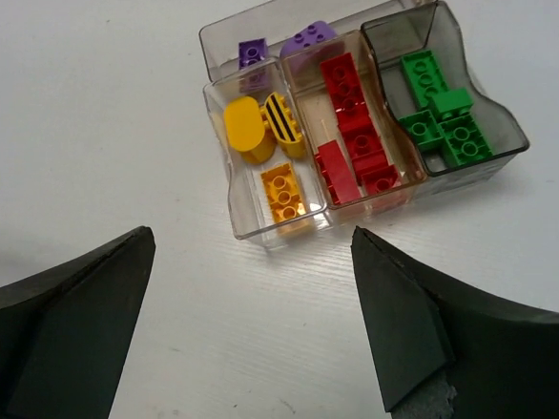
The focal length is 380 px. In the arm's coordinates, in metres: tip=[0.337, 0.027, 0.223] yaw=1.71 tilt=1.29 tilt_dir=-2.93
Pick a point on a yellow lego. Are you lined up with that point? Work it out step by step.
Yellow lego: pixel (250, 137)
Spot straight below the gripper: (312, 299)
Offset right in the picture ≈ -0.051 m
Offset up in the picture ≈ 0.148 m
Picture right, in the arm's axes = (cos(yaw), sin(yaw)) = (cos(1.71), sin(1.71)) = (-0.139, 0.990)
Picture up, in the arm's axes = (-sin(yaw), cos(yaw)) = (-0.990, -0.139)
Move = offset right * picture right + offset up * picture up = -0.051 * (-0.139, 0.990) + 0.148 * (-0.990, -0.139) = (-0.139, -0.071) m
Target = tip + move = (0.337, 0.027) + (-0.139, -0.071) = (0.198, -0.044) m
Length of the move = sqrt((-0.139)^2 + (-0.071)^2) = 0.156 m
Lined up (within 0.02 m)? 0.156 >= 0.02, so no
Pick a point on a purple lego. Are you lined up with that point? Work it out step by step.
Purple lego: pixel (252, 51)
Spot straight below the gripper: (312, 299)
Offset right in the picture ≈ -0.054 m
Offset up in the picture ≈ 0.266 m
Picture right, in the arm's axes = (cos(yaw), sin(yaw)) = (cos(1.71), sin(1.71)) = (-0.139, 0.990)
Picture up, in the arm's axes = (-sin(yaw), cos(yaw)) = (-0.990, -0.139)
Move = offset right * picture right + offset up * picture up = -0.054 * (-0.139, 0.990) + 0.266 * (-0.990, -0.139) = (-0.256, -0.090) m
Target = tip + move = (0.337, 0.027) + (-0.256, -0.090) = (0.081, -0.063) m
Length of the move = sqrt((-0.256)^2 + (-0.090)^2) = 0.271 m
Lined up (within 0.02 m)? 0.271 >= 0.02, so no
